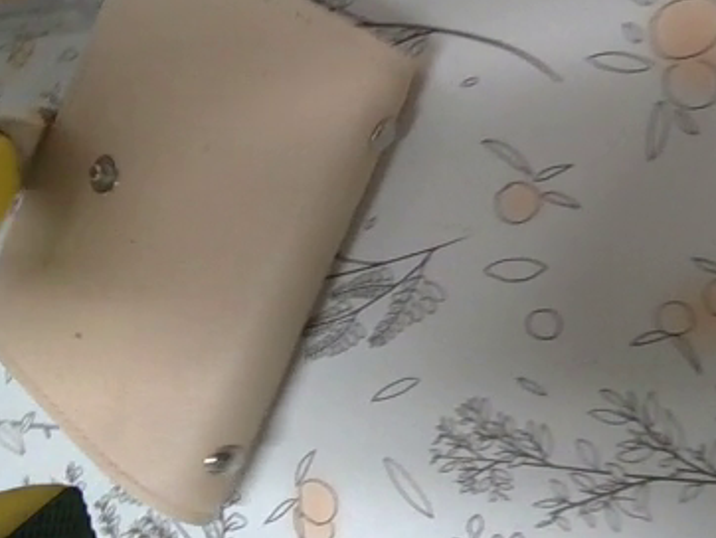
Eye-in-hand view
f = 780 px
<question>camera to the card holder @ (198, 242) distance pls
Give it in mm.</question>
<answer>About 162mm.</answer>
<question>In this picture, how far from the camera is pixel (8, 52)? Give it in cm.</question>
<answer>About 22.1cm.</answer>
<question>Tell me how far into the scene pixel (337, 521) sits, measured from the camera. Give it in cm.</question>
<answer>About 15.9cm.</answer>
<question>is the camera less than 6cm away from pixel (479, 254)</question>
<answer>No.</answer>
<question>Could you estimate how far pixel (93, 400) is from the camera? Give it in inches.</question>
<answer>About 6.9in.</answer>
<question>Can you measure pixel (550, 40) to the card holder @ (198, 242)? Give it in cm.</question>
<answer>About 8.0cm.</answer>
